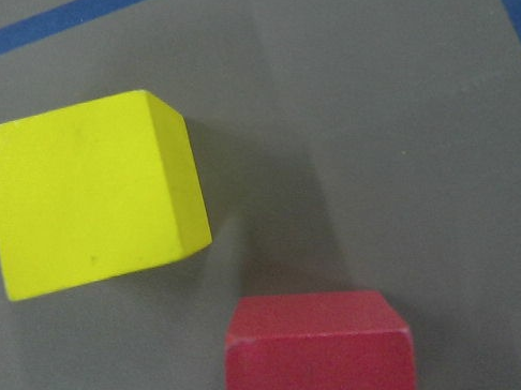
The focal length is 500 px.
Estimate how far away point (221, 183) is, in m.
0.189
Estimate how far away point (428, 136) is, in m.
0.188
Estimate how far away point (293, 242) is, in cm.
18.6
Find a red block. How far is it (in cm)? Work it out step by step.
Location: (335, 341)
Opposite edges: (226, 340), (412, 340)
Size in pixels = 412 − 226 = 186 px
Physical size ≈ 5.0 cm
Distance from the camera = focal length × physical size ÷ size in pixels = 500 × 5.0 ÷ 186 = 13.4 cm
